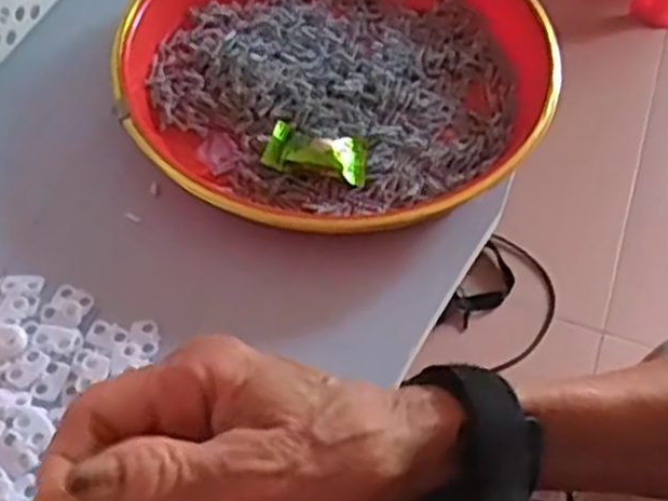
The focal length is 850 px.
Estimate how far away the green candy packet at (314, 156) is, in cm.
41.9
